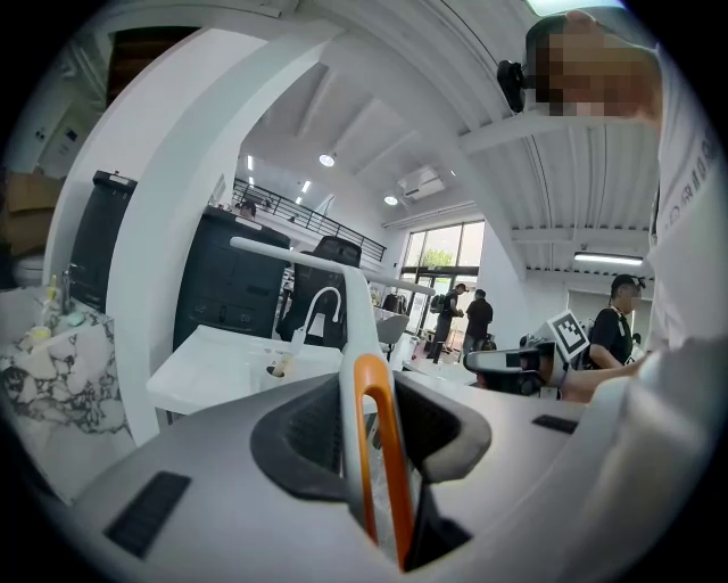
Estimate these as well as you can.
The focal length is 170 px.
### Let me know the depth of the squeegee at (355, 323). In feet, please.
Its depth is about 0.3 feet.

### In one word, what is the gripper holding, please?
Squeegee

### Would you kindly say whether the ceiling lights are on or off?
On

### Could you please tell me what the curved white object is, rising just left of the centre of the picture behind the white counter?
A faucet

